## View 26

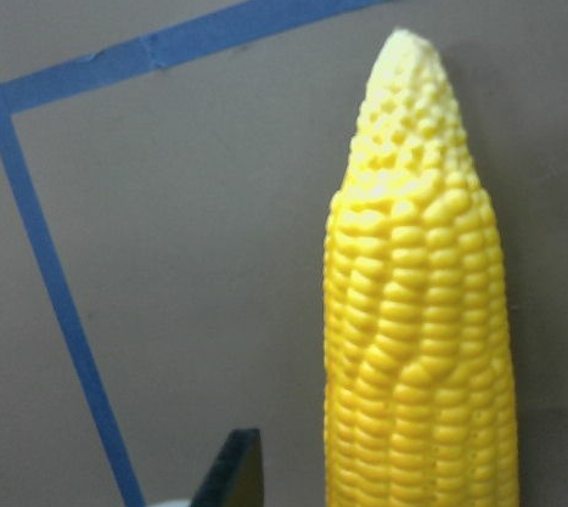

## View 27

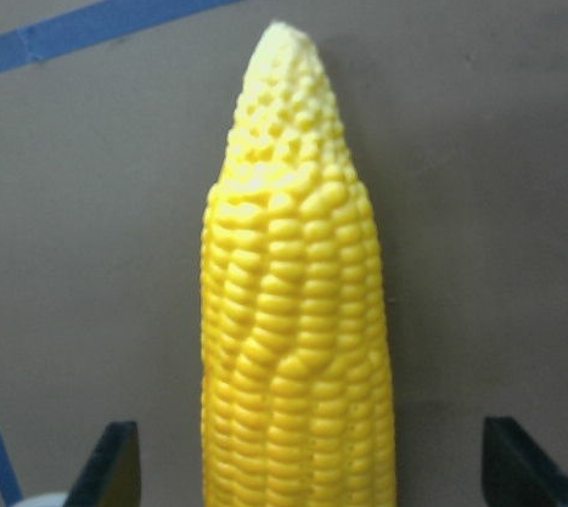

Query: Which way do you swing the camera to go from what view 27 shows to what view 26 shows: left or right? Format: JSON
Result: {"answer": "left"}
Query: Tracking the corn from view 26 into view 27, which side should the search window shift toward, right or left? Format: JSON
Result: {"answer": "left"}
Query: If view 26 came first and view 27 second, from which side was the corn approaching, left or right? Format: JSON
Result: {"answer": "right"}
